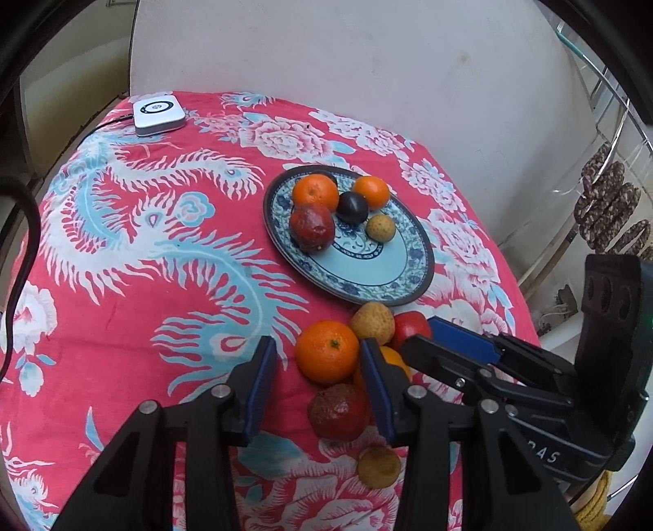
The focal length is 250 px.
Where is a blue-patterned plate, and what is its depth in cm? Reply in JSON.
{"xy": [361, 270], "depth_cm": 17.9}
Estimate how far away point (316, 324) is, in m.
0.126
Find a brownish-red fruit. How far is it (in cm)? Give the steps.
Pixel: (311, 225)
Edge pixels: (306, 203), (318, 251)
Apparent size = √((318 − 306)² + (251 − 203)²) = 49 px
Actual size ≈ 3.1 cm
Distance = focal length × actual size ÷ apparent size = 250 × 3.1 ÷ 49 = 15.8 cm
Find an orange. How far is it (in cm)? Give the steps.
Pixel: (327, 347)
Edge pixels: (327, 320), (327, 385)
Apparent size = 385 − 320 = 65 px
Actual size ≈ 3.3 cm
Distance = focal length × actual size ÷ apparent size = 250 × 3.3 ÷ 65 = 12.7 cm
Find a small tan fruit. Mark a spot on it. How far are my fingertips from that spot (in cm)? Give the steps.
Where the fingertips would meet: at (315, 344), depth ≈ 13.1 cm
Small tan fruit: at (372, 320), depth ≈ 12.8 cm
Forward = object depth − fingertip depth = 12.8 − 13.1 = -0.3 cm
Right of the fingertips ≈ 3.0 cm
Down from the fingertips ≈ -1.3 cm
Total distance = √(forward² + right² + down²) = √((-0.3)² + 3.0² + (-1.3)²) = 3.3 cm
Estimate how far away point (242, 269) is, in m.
0.151
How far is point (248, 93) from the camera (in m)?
0.289
